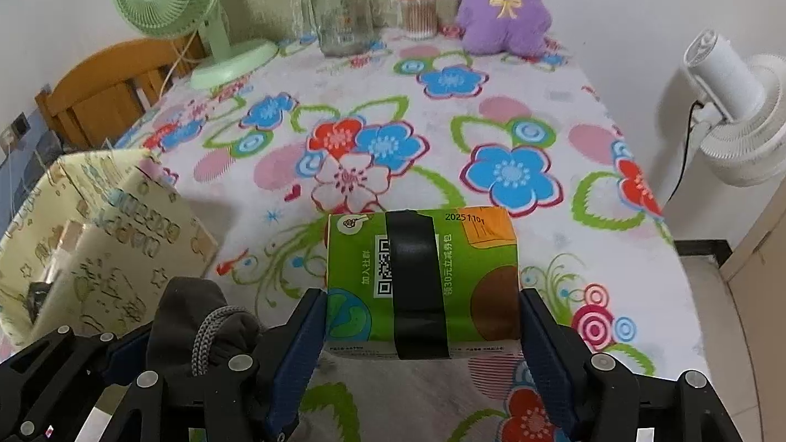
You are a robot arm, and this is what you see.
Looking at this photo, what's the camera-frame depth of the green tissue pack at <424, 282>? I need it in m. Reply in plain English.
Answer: Along the camera's viewing axis, the green tissue pack at <424, 282> is 0.115 m out.
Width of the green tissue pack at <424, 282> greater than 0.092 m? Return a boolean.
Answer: False
